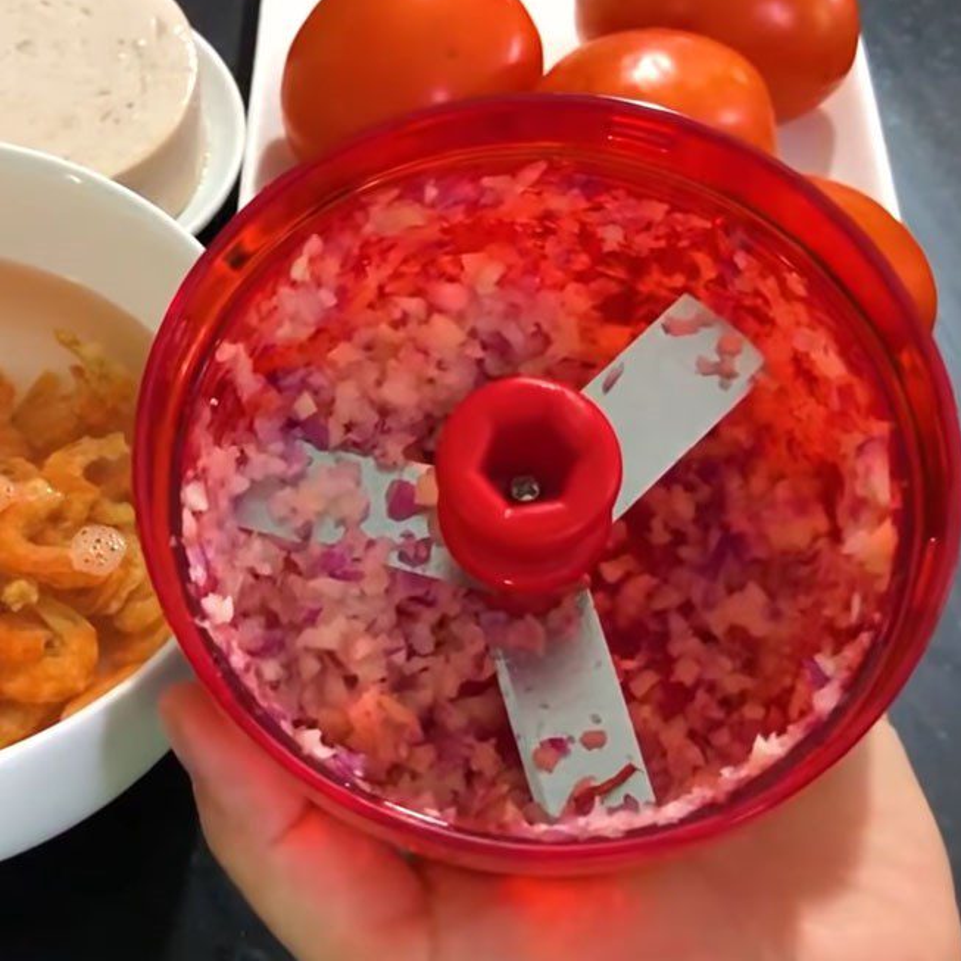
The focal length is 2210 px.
Judging by the image, how wide do you think the bowl rim near <446, 130> is?
A) 3 cm B) 6 cm C) 13 cm D) 1 cm
C
Give the depth of the bowl rim near <446, 130> relative to the camera.
A) 26 cm B) 52 cm C) 75 cm D) 37 cm
D
The bowl rim near <446, 130> is how far from the chopping blade near <573, 657>?
A) 9 cm B) 6 cm
A
